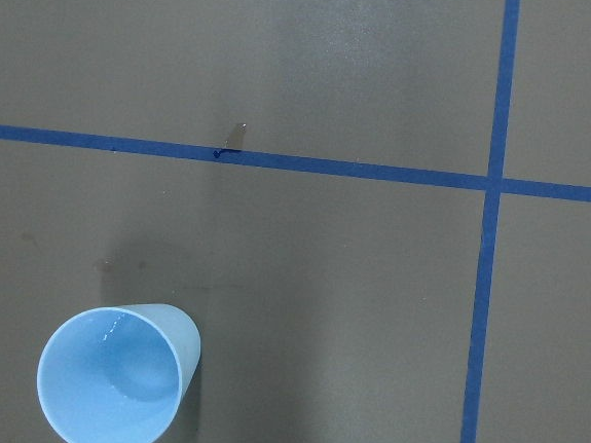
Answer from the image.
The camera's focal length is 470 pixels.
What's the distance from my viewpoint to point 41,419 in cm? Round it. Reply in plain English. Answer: Seen from the camera, point 41,419 lies at a depth of 33 centimetres.
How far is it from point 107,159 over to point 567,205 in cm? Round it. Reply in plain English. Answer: Measured in 3D, the distance from point 107,159 to point 567,205 is 32 centimetres.
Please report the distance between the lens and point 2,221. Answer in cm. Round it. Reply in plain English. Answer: Relative to the camera, point 2,221 sits at a depth of 34 centimetres.
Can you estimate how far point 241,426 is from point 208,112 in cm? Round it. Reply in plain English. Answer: Straight-line distance, point 208,112 to point 241,426: 22 centimetres.
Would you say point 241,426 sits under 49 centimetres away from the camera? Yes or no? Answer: Yes
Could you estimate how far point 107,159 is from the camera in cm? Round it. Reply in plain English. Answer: Along the camera's viewing axis, point 107,159 is 33 centimetres out.
